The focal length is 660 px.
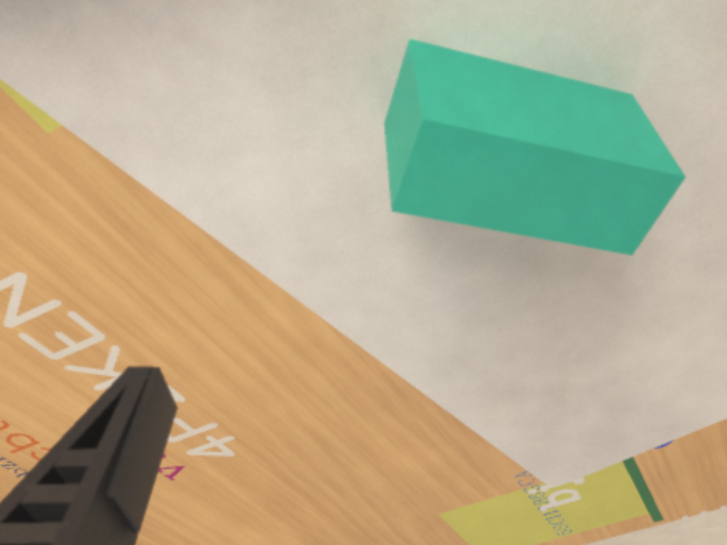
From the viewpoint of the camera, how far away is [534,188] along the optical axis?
142 mm

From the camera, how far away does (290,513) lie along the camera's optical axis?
318 mm

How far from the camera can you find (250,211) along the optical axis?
0.193m

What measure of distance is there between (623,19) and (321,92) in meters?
0.075

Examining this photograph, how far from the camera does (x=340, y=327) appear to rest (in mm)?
228

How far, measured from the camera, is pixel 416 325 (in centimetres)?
22.8

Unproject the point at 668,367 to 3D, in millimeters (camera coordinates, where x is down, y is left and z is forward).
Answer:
(37, -118, 248)

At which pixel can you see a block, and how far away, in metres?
[523, 152], 0.136 metres

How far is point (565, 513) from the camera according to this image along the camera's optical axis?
32.9 cm

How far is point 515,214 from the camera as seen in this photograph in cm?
14.7

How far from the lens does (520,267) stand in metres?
0.210

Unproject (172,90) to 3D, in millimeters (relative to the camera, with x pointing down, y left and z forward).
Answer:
(-45, 47, 166)
